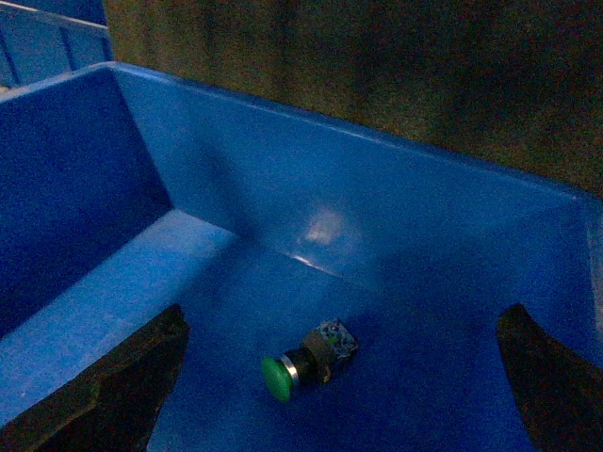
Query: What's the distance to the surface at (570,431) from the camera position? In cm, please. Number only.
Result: 7.5
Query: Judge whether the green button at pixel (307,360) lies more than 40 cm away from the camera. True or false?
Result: False.
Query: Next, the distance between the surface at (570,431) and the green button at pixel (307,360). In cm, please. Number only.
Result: 24.1
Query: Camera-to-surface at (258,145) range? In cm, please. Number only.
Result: 35.3
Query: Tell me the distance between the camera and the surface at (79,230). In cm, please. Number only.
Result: 42.0
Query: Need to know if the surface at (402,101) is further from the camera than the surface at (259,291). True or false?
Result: False.
